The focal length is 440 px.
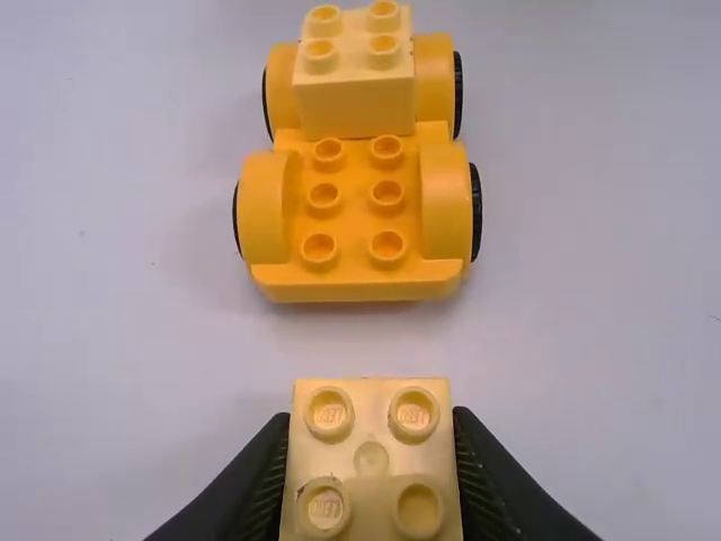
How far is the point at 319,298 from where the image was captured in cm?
10.9

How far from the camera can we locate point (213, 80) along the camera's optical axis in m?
0.181

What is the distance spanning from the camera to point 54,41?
0.675 ft

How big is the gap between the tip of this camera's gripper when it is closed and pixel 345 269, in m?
0.037

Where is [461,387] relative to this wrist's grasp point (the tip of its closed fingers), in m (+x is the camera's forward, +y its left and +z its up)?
(0.015, -0.022, 0.006)

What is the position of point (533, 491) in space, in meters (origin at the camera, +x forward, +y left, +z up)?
(0.060, -0.022, -0.030)

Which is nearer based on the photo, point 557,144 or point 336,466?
point 336,466

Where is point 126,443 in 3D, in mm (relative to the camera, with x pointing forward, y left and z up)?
(109, 61, -42)

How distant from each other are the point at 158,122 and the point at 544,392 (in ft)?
0.545

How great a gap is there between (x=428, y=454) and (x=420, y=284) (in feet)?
0.124

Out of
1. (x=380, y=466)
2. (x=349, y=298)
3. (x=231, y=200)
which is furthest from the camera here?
(x=231, y=200)

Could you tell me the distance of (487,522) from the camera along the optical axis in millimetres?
64

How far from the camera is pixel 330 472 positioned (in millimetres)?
82

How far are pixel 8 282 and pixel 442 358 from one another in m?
0.136

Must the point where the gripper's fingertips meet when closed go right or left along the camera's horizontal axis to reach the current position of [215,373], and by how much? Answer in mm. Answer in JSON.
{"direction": "left", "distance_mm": 42}

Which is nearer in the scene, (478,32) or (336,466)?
(336,466)

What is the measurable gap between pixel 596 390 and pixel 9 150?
218mm

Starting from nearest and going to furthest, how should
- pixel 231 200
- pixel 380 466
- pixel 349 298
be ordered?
pixel 380 466 → pixel 349 298 → pixel 231 200

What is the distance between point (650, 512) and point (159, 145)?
7.27 inches

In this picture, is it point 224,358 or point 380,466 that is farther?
point 224,358

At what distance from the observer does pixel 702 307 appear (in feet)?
0.380

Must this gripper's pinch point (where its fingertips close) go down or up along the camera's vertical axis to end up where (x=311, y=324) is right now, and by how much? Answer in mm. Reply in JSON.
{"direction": "up", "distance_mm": 21}

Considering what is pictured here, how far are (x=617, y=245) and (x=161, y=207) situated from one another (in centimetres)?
14.5

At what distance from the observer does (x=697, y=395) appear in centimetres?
10.5

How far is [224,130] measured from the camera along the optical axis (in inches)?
6.49

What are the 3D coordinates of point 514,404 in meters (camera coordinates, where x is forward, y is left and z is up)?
(0.107, -0.035, -0.031)

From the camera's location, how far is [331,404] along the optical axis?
89 millimetres
